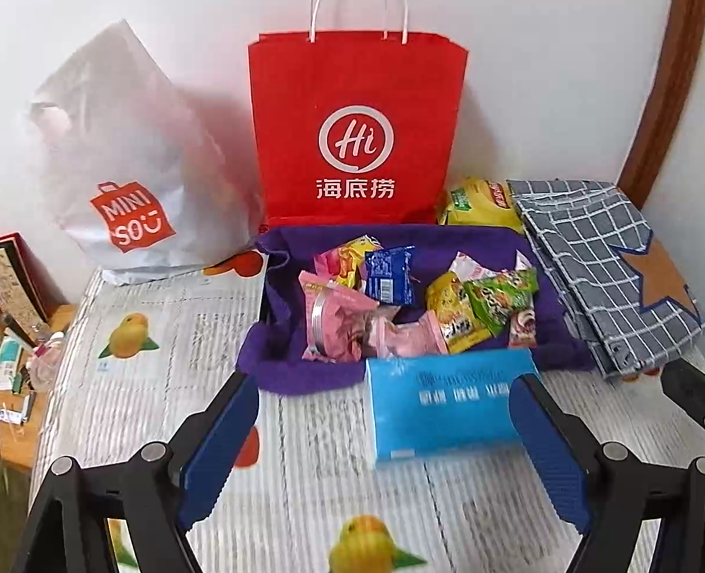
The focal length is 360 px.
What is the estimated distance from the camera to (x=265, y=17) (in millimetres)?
351

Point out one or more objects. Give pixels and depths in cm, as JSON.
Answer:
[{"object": "red paper bag", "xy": [354, 126], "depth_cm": 36.7}, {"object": "purple fabric tray", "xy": [296, 377], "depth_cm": 31.8}, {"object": "white plastic bag", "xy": [127, 167], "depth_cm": 30.4}, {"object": "blue tissue pack", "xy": [437, 409], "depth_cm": 26.3}, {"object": "yellow chip bag", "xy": [478, 207], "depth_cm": 48.7}, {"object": "folded checked cloth", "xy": [595, 271], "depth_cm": 41.9}]

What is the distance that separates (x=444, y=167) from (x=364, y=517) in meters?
0.382

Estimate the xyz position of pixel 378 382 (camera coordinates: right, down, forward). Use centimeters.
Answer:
(2.0, 7.7, 28.2)

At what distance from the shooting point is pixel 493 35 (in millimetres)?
388

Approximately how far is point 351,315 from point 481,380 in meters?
0.126

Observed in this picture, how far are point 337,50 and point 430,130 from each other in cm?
13.8

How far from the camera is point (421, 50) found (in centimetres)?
30.2

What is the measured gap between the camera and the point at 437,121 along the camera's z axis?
36.3 centimetres

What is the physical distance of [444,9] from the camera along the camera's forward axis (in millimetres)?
361

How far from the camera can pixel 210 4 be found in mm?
322

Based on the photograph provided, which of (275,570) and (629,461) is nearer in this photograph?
(629,461)

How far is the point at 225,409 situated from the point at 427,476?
0.246 m

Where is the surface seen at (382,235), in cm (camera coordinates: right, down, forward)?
(3.8, -6.6, 46.5)

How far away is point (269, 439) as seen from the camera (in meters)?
0.302

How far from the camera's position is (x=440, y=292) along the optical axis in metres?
0.371

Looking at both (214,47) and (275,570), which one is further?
(214,47)

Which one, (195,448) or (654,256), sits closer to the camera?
(195,448)
